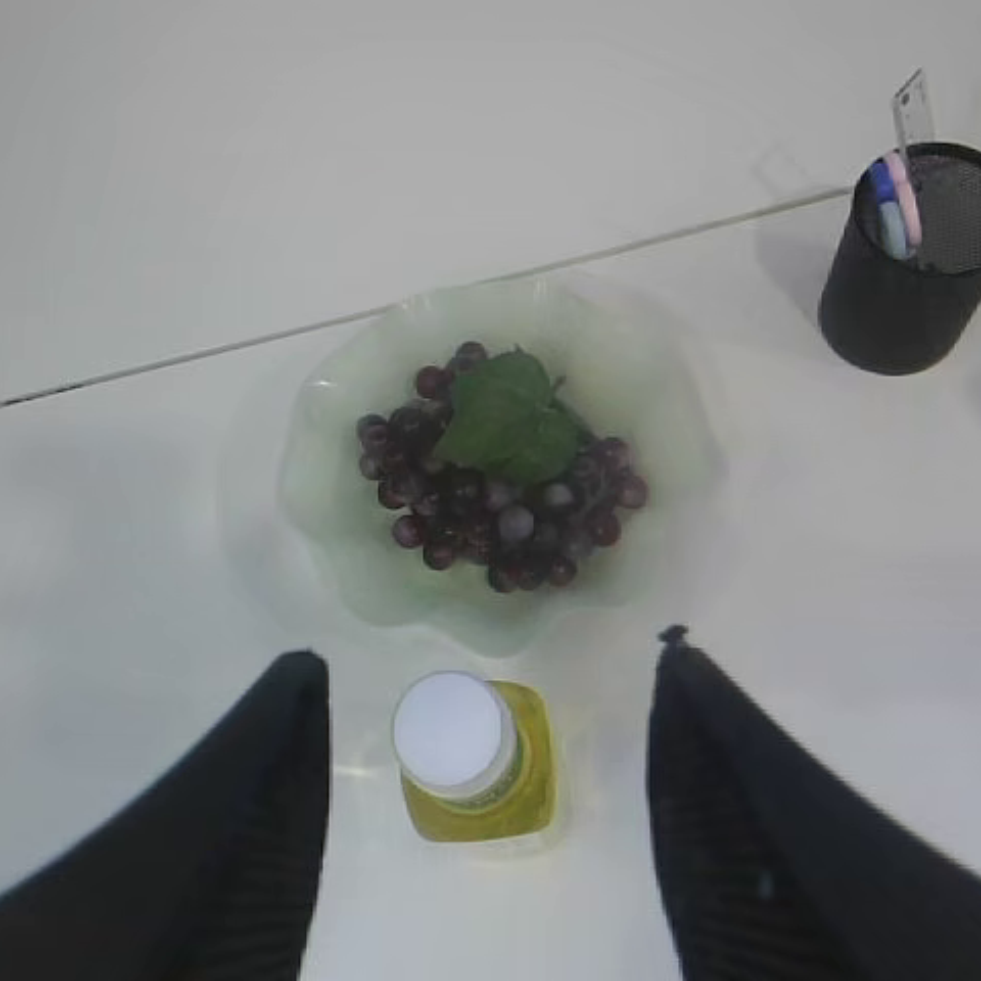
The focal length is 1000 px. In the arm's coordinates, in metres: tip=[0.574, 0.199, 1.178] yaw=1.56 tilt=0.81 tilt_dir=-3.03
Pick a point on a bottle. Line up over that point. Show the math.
Bottle: pixel (475, 746)
Spot straight below the gripper: (575, 882)
Gap right in the image ≈ -0.026 m
Gap up in the image ≈ 0.032 m
Image right, in the arm's axes = (cos(yaw), sin(yaw)) = (cos(1.56), sin(1.56)) = (0.011, 1.000)
Image up, in the arm's axes = (-sin(yaw), cos(yaw)) = (-1.000, 0.011)
Move = gap right × image right + gap up × image up = -0.026 × (0.011, 1.000) + 0.032 × (-1.000, 0.011) = (-0.032, -0.026) m
Target = tip + move = (0.574, 0.199) + (-0.032, -0.026) = (0.542, 0.173) m
Length of the move = √((-0.032)² + (-0.026)²) = 0.041 m
Lined up already (within 0.02 m)? 0.041 ≥ 0.02, so no
